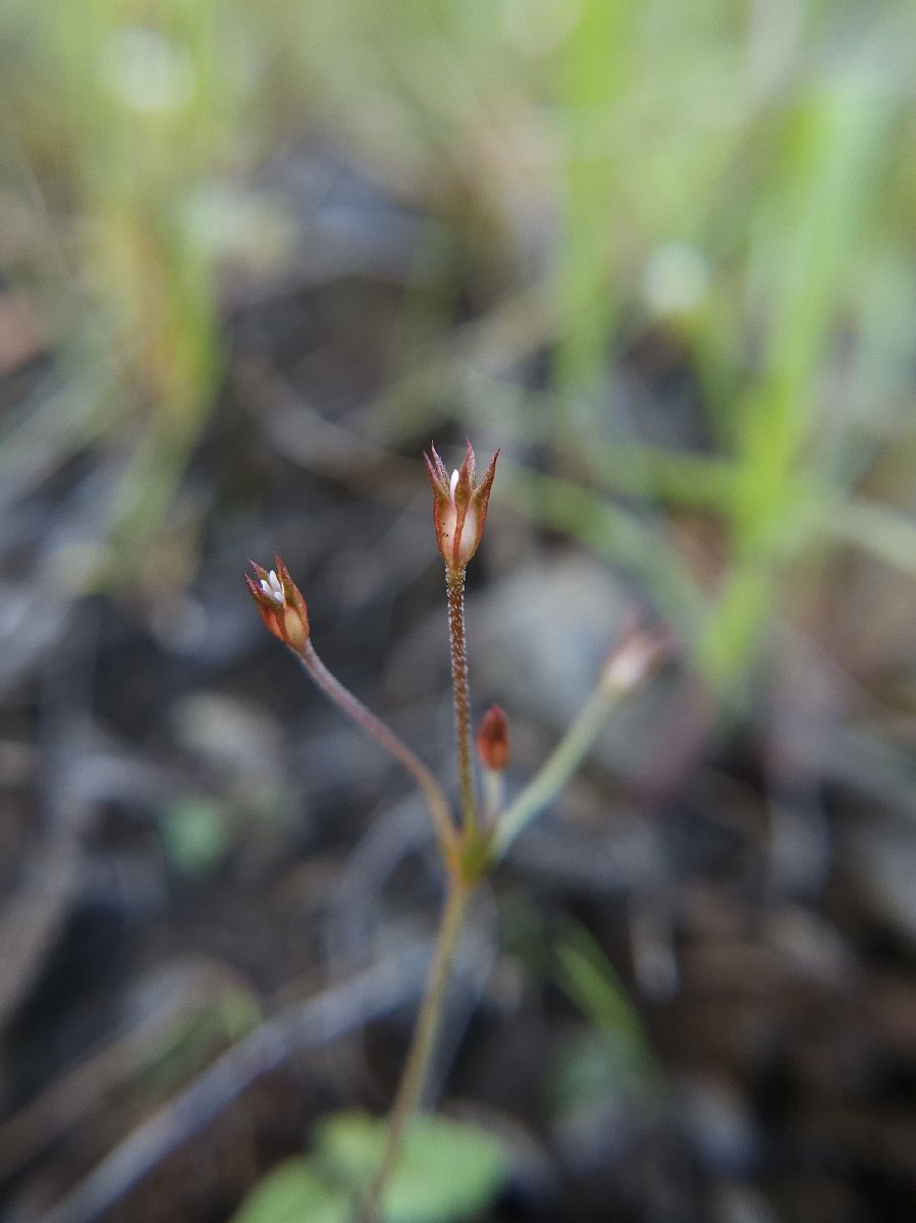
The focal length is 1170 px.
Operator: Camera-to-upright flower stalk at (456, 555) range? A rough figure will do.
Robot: Roughly 4 cm
